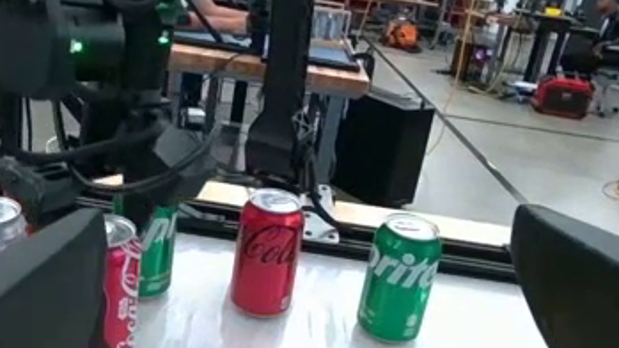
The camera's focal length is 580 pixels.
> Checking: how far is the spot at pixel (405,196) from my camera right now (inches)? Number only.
131.5
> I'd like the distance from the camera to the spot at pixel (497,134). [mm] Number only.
5151
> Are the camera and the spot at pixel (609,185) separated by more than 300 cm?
Yes.
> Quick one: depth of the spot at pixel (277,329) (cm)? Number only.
59.3
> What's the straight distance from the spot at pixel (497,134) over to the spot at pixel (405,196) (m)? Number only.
2.165
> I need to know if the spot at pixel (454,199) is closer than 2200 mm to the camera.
No.
